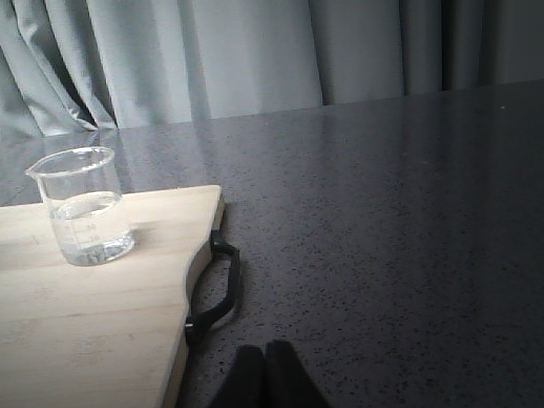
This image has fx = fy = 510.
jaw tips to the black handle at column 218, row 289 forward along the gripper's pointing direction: 0.18 m
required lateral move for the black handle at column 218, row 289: left
